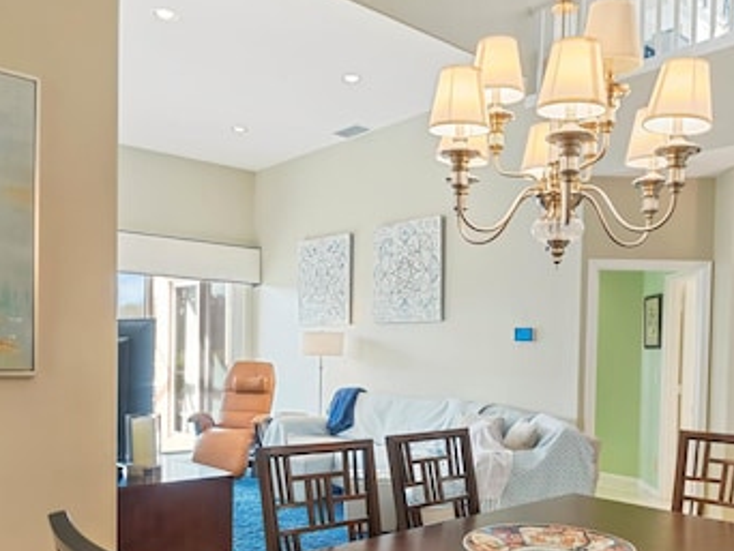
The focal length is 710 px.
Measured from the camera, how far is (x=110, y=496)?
2.76 meters

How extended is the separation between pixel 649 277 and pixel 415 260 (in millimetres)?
2214

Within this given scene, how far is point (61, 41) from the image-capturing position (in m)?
2.76

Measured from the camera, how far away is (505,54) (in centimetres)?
231

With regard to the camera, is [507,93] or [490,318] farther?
[490,318]

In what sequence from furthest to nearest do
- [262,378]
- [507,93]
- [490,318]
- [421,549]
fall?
1. [262,378]
2. [490,318]
3. [507,93]
4. [421,549]

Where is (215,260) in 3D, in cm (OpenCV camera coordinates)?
(-165, -14, 800)

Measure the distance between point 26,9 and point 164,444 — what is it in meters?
5.98

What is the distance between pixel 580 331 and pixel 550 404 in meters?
0.60

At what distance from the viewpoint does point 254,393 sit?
6.93 metres

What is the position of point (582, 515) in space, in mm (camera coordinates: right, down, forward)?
(719, 800, 2265)

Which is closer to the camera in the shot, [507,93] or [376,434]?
[507,93]

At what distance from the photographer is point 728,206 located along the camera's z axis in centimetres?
499

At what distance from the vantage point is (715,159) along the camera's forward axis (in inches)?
186

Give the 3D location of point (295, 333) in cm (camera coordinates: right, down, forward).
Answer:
(-77, 65, 783)

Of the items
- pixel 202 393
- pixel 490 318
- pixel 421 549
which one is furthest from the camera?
pixel 202 393

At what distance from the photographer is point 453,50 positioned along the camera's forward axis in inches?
194

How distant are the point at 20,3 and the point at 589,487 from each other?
3902 millimetres

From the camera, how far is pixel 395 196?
6.62m

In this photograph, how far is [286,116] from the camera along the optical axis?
21.4 feet

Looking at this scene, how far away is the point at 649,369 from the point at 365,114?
3486 mm

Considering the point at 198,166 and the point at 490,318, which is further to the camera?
the point at 198,166

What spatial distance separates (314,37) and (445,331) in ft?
8.59
